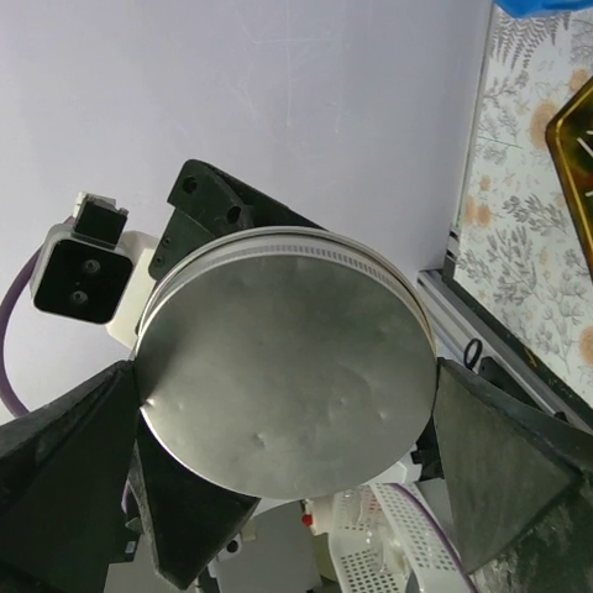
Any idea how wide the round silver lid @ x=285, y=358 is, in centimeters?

7.6 centimeters.

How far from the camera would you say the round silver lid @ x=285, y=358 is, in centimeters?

13.4 centimeters.

